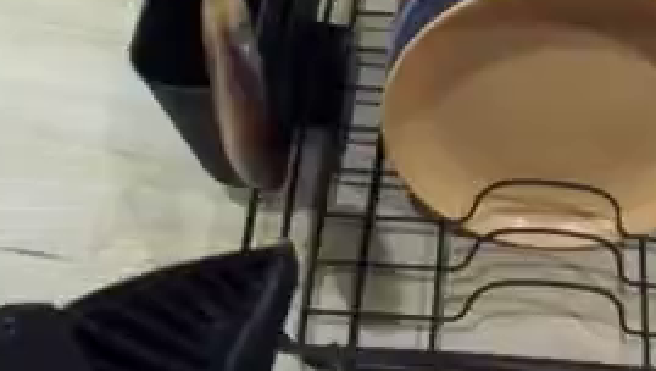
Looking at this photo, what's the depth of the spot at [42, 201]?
20.4 inches
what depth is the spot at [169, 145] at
20.9 inches
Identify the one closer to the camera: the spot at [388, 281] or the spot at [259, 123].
The spot at [259, 123]
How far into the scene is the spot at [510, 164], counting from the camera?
17.9 inches
